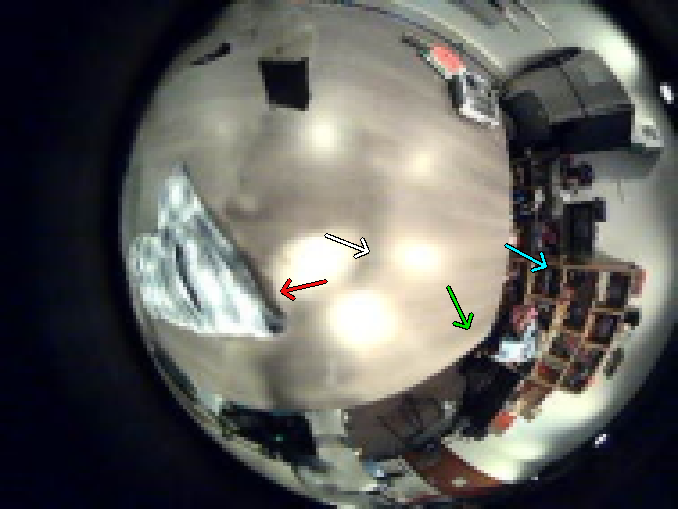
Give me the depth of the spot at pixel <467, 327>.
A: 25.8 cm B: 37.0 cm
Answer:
B
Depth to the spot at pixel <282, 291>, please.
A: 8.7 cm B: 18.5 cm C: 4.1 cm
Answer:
B
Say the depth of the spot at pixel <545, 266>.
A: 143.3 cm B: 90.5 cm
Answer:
A
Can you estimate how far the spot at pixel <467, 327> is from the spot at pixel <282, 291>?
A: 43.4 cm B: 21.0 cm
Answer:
A
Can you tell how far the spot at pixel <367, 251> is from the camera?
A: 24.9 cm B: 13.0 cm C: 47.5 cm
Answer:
A
